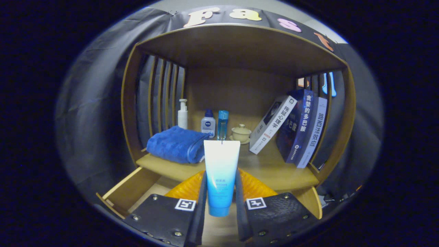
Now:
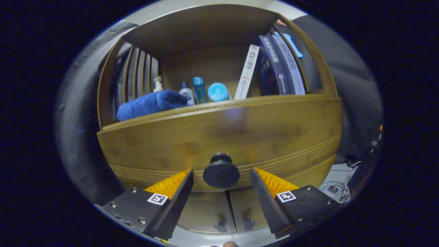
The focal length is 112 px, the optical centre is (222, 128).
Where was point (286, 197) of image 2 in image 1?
on the gripper
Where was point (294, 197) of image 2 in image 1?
on the gripper
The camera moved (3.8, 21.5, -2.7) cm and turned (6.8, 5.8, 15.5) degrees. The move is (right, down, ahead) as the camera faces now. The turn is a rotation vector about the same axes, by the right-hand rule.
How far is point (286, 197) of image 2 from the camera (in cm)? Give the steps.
Same point in image 1: it moves with the camera, so can't triangulate
Depth ≈ 6.0 cm
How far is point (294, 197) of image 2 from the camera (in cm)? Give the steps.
Same point in image 1: it moves with the camera, so can't triangulate
Depth ≈ 5.7 cm
